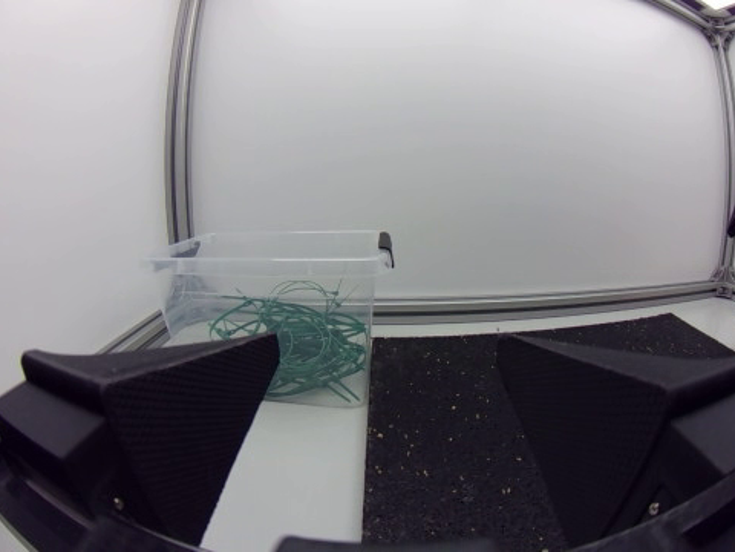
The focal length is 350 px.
**nearer the camera? the spot at (423, 420) or the spot at (669, 114)**
The spot at (423, 420).

**Looking at this photo, what's the depth of the spot at (104, 200)? (Unit: inches) Round it.**
16 inches.

**Not the pixel distance, the real one: how far is the spot at (233, 146) from the spot at (423, 420)? (Unit: inches) Round it.**
22 inches.

**Say the depth of the spot at (604, 393). (Unit: inches) Round it.**
2 inches.

**Checking: how far is the spot at (472, 170) from my camera right now? (Unit: inches) Round it.**
23 inches.

**Estimate the true distance between the spot at (104, 200) and the spot at (604, 393). (Unit: inches) Round it.**
23 inches.

**What's the range from the camera to the spot at (573, 193)? (Unit: inches) Round it.**
23 inches.

